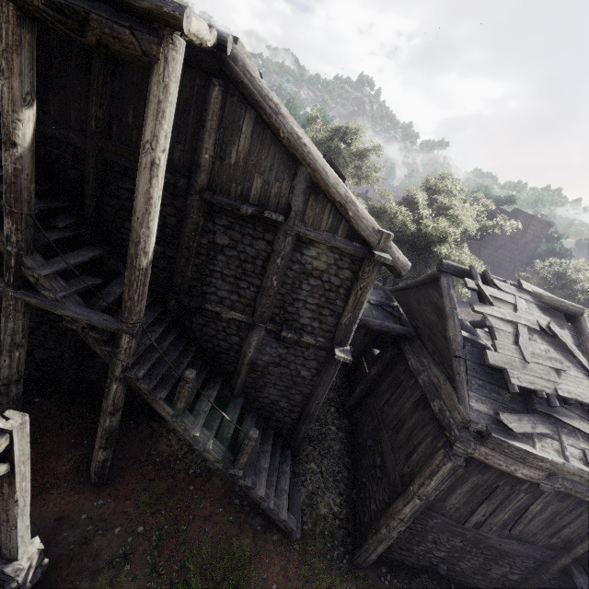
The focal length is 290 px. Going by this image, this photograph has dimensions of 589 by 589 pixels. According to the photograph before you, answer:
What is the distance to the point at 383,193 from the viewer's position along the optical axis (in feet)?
58.8

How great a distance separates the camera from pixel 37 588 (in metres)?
6.09

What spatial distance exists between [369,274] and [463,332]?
8.50 m

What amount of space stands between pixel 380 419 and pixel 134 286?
9045 millimetres

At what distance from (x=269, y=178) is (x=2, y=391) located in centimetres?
797

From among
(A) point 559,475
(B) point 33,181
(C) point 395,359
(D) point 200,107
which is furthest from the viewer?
(C) point 395,359

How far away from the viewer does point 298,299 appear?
8.21 meters

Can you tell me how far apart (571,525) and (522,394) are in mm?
3663

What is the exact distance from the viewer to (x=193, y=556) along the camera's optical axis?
712cm

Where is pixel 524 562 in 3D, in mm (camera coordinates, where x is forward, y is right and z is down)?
(8555, 6670, 7793)

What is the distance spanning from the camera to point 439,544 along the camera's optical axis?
27.5 feet

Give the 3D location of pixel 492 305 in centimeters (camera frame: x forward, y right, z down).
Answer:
(882, 594, 32)

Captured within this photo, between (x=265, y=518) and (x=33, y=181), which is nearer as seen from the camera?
(x=33, y=181)

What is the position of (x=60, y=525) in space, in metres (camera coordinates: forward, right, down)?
(7.03, -5.59, 5.53)

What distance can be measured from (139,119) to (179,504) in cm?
996

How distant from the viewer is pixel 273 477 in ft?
29.2

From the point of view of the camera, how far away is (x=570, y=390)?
816 cm

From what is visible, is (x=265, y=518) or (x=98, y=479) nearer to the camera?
(x=98, y=479)

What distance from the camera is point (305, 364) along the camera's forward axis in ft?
29.4

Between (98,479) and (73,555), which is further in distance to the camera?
(98,479)

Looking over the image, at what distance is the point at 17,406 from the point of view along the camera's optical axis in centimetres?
718

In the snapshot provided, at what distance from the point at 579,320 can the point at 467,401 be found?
608cm

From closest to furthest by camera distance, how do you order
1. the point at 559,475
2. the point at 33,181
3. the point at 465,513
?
the point at 33,181, the point at 559,475, the point at 465,513
